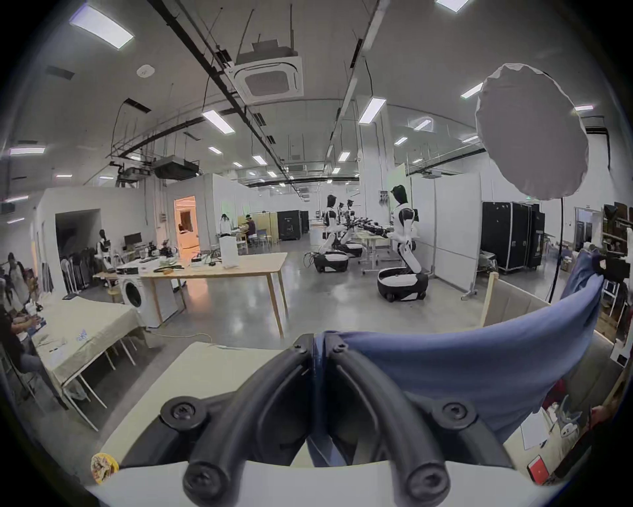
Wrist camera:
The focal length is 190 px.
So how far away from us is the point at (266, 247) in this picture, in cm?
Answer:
684.9 centimeters
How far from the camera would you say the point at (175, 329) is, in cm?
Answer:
181.6 centimeters
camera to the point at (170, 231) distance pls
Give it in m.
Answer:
6.020 meters
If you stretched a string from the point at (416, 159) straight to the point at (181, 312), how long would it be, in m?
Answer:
10.026 meters
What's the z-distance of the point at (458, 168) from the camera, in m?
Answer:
6.273 meters
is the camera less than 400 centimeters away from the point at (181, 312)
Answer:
yes
